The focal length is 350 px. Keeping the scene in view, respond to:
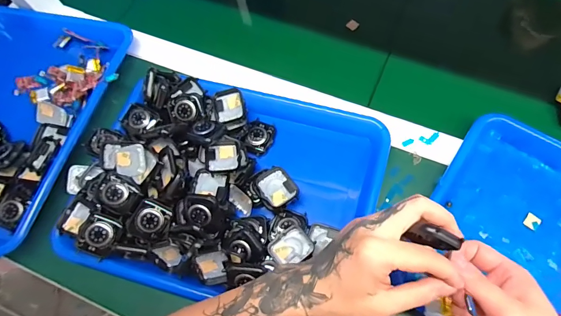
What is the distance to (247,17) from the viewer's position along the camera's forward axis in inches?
38.89

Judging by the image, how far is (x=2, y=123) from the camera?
499 millimetres

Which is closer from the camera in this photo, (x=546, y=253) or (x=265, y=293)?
(x=265, y=293)

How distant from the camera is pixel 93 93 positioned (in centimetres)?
47.9

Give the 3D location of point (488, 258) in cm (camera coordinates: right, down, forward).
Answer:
(18.0, 8.7, 27.6)

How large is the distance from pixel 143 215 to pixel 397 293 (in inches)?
10.58

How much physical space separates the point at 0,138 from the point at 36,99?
0.065m

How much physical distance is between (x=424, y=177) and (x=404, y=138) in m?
0.056

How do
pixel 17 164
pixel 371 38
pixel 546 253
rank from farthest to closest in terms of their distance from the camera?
pixel 371 38 → pixel 17 164 → pixel 546 253

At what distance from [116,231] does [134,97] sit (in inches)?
6.83

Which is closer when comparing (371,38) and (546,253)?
(546,253)

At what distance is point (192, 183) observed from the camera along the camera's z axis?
1.289 feet

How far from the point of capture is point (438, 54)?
639 mm

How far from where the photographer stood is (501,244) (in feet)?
1.137

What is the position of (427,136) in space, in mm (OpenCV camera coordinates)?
(186, -26, 419)

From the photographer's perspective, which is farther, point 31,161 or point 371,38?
point 371,38

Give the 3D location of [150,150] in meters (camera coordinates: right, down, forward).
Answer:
(-0.138, -0.007, 0.400)

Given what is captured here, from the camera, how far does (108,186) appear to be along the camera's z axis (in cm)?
39.0

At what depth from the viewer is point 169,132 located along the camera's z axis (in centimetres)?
40.6

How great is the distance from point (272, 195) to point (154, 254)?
0.133m

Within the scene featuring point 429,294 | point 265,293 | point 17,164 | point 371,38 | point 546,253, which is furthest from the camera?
point 371,38

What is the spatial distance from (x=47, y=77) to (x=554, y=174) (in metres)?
0.651

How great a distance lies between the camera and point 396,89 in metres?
0.521
